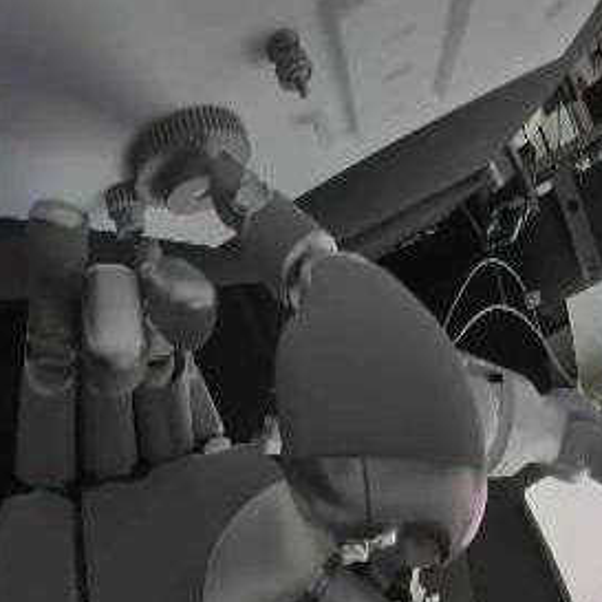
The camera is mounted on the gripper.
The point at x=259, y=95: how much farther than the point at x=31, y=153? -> About 45 millimeters further away.
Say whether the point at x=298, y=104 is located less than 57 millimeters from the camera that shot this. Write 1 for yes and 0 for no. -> 0
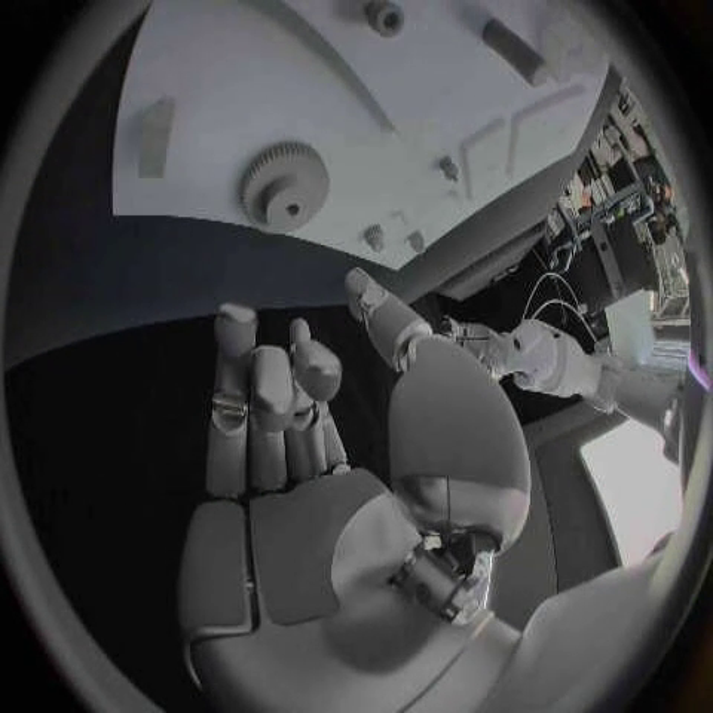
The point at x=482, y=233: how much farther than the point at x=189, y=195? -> About 299 millimeters further away.
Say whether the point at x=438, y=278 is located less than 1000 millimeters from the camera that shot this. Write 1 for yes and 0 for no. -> 1
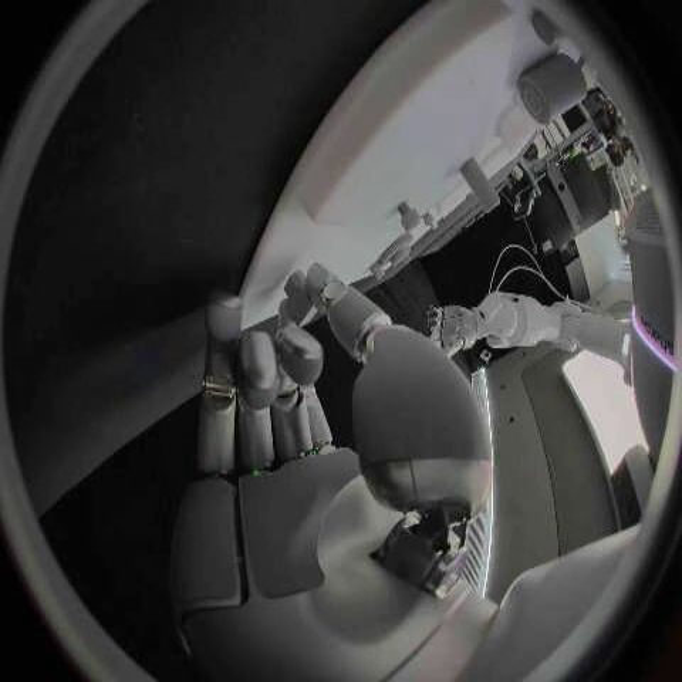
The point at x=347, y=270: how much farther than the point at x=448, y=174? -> About 113 millimeters further away.
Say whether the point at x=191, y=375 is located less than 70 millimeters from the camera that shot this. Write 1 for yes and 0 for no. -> 0
